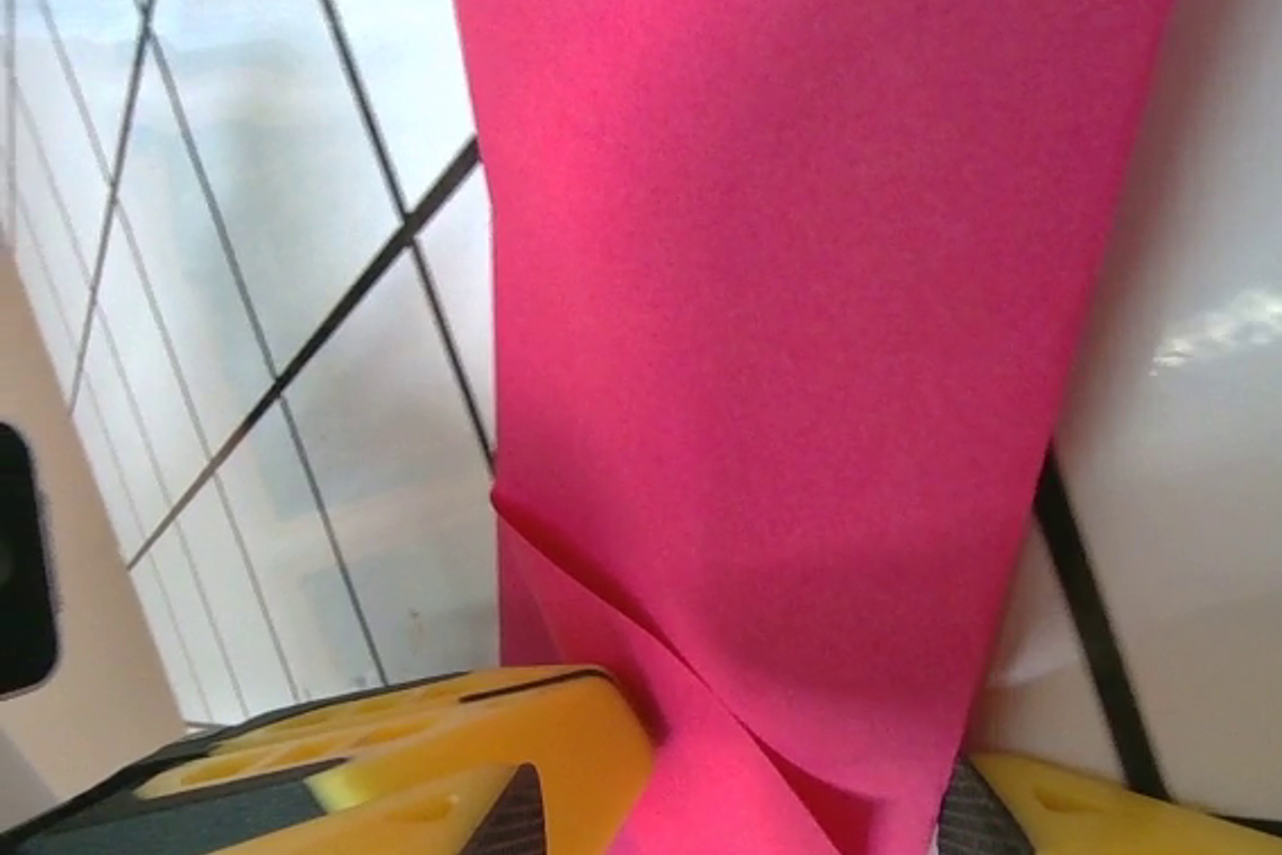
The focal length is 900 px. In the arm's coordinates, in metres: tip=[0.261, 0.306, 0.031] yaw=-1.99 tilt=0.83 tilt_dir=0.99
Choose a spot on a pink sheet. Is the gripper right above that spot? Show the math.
Pink sheet: pixel (806, 166)
Going straight down, the gripper lands at: (834, 745)
Offset right in the image ~ -0.004 m
Offset up in the image ~ 0.063 m
Image right, in the arm's axes = (cos(yaw), sin(yaw)) = (cos(-1.99), sin(-1.99)) = (-0.407, -0.913)
Image up, in the arm's axes = (-sin(yaw), cos(yaw)) = (0.913, -0.407)
Move = offset right * image right + offset up * image up = -0.004 * (-0.407, -0.913) + 0.063 * (0.913, -0.407) = (0.059, -0.022) m
Goal = tip + move = (0.261, 0.306) + (0.059, -0.022) = (0.320, 0.284) m
Distance to move = sqrt(0.059**2 + (-0.022)**2) = 0.063 m
Lined up (within 0.02 m)? 0.063 >= 0.02, so no
